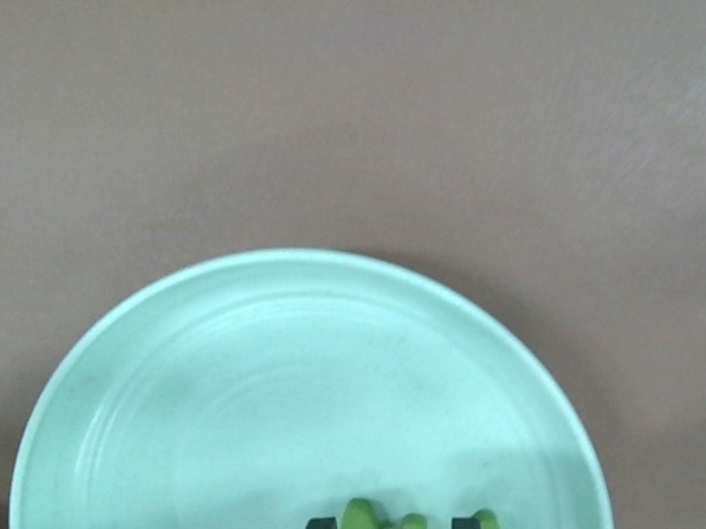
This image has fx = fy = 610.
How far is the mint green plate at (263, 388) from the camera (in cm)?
19.9
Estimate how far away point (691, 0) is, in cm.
19.6
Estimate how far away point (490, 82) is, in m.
0.20
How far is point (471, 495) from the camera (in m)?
0.21
